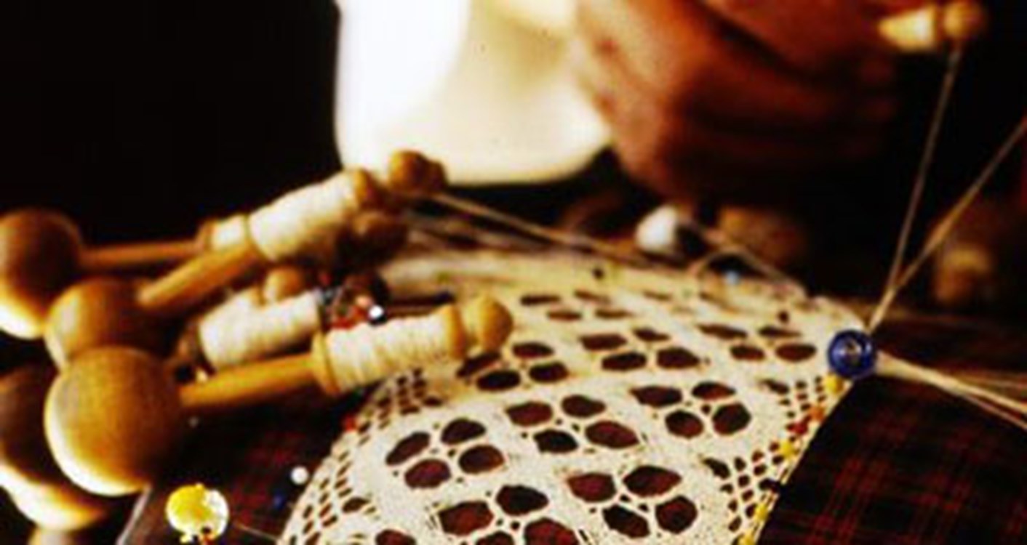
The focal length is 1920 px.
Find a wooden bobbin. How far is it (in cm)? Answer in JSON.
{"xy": [152, 410], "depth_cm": 40.1}
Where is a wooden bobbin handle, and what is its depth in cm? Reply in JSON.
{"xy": [249, 385], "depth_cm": 41.5}
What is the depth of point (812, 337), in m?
0.434
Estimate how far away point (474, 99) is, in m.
0.631
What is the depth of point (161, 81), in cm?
61.6
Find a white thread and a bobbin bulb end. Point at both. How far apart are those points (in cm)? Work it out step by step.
White thread: at (386, 349), depth ~ 40.5 cm
Bobbin bulb end: at (414, 174), depth ~ 42.2 cm
Gap in the image plane ~ 3.8 cm
Depth gap = 42.2 - 40.5 = 1.7 cm
Distance = sqrt(gap in the image plane**2 + depth gap**2) = sqrt(3.8**2 + 1.7**2) = 4.2 cm
